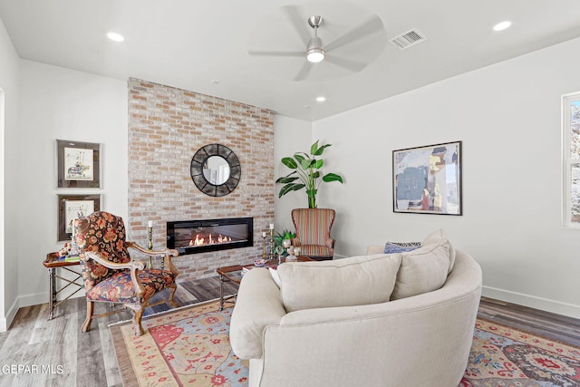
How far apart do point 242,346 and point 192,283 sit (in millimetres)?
3192

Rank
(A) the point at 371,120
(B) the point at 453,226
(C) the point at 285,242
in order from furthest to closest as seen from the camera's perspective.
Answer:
(A) the point at 371,120, (B) the point at 453,226, (C) the point at 285,242

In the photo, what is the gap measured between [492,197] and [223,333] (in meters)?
3.30

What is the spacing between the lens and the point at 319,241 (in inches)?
184

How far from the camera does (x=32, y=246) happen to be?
128 inches

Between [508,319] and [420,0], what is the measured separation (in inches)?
119

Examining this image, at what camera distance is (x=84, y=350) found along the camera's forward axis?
2273mm

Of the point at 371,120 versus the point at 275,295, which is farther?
the point at 371,120

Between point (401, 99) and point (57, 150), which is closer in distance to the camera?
point (57, 150)

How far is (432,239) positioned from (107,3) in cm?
315

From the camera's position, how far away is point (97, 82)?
11.9 ft

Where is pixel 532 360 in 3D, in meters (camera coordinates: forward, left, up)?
(2.13, -1.79, -1.23)

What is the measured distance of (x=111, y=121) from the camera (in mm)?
3715

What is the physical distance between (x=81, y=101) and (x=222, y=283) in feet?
9.26

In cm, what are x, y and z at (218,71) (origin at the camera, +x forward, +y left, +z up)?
(349, 86, 148)

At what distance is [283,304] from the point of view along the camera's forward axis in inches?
54.3

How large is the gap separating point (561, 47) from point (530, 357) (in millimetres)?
2941

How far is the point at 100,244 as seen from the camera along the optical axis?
9.18 feet

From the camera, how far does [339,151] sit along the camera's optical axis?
529cm

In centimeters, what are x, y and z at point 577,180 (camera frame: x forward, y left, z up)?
(288, -287, 13)

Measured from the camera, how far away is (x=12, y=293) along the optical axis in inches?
113

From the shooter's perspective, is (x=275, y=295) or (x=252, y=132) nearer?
(x=275, y=295)

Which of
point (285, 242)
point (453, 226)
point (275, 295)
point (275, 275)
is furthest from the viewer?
point (453, 226)
